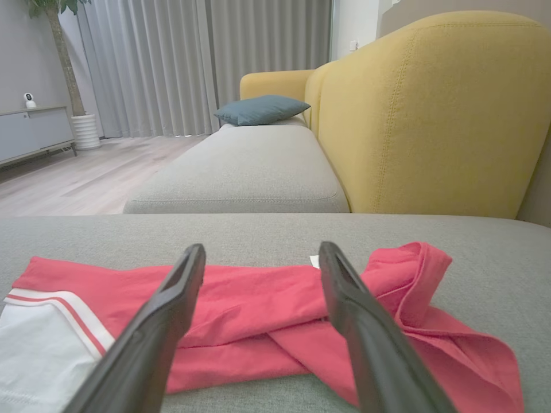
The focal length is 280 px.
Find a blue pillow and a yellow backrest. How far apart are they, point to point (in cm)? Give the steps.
Blue pillow: at (266, 109), depth ~ 165.0 cm
Yellow backrest: at (437, 99), depth ~ 46.4 cm
Offset in the image plane ~ 54.5 cm
Depth offset = 165.0 - 46.4 = 118.6 cm
Distance = sqrt(offset in the image plane**2 + depth offset**2) = sqrt(54.5**2 + 118.6**2) = 130.5 cm
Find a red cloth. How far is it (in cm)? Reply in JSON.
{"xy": [261, 336], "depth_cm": 21.6}
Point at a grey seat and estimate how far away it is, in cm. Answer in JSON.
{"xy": [256, 170], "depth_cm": 73.2}
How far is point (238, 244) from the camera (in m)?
0.36
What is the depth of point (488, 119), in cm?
46.5
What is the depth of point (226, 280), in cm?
26.4
